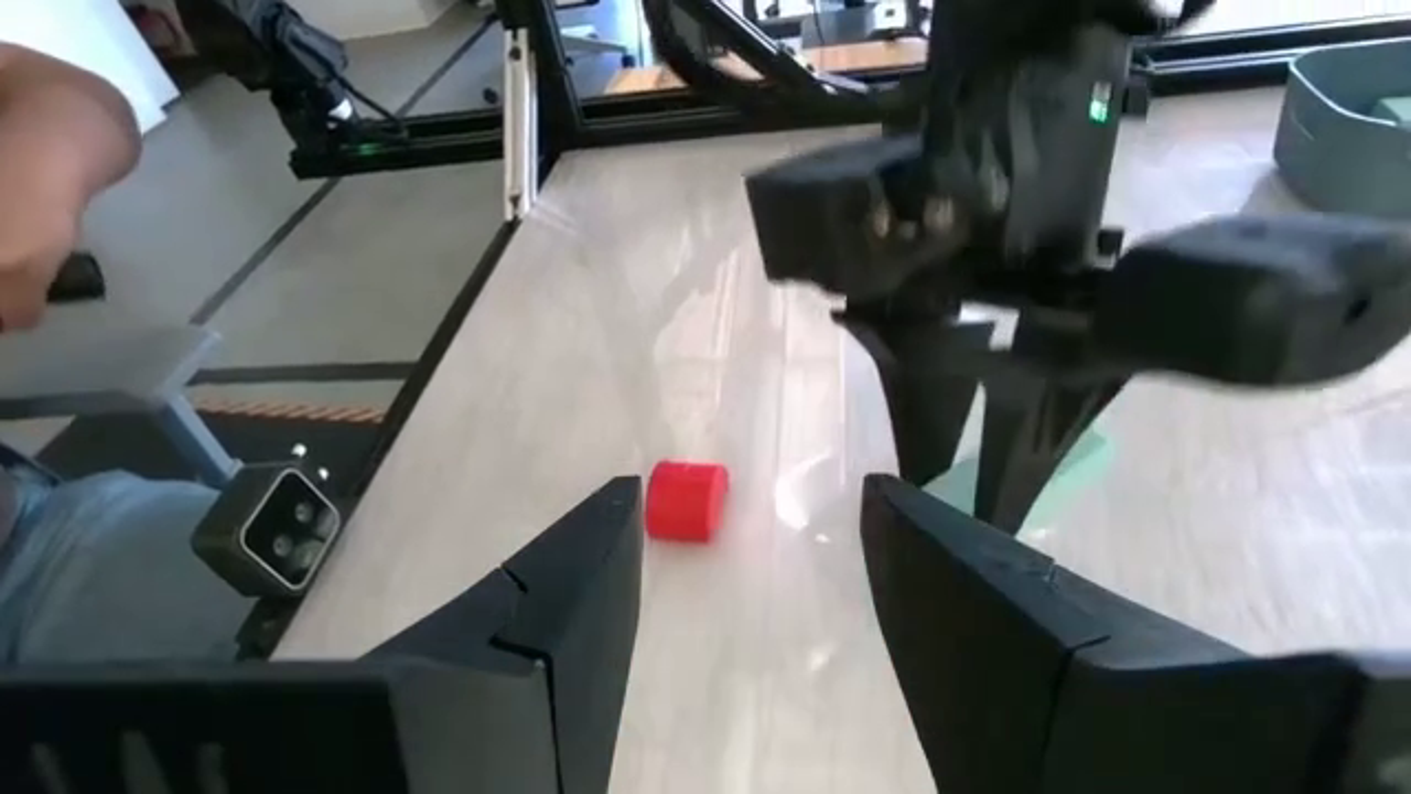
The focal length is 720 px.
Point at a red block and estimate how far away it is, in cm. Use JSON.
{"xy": [688, 486], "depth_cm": 30.9}
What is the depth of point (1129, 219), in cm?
43.0
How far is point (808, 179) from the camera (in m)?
0.174
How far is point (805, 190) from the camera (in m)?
0.174
